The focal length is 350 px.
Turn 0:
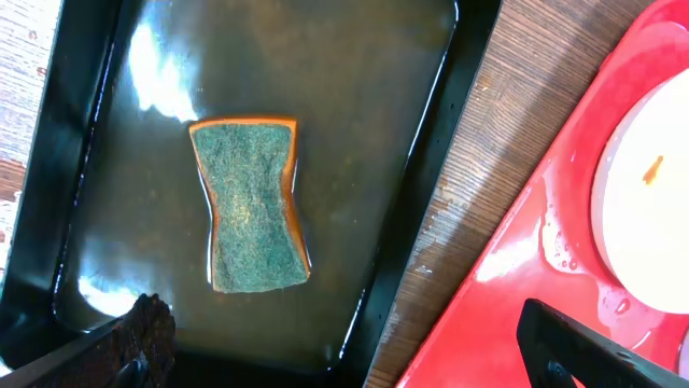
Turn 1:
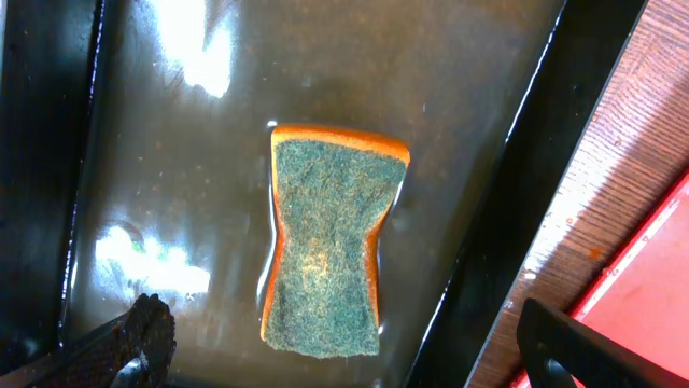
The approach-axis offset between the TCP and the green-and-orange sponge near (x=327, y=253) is 4 centimeters.
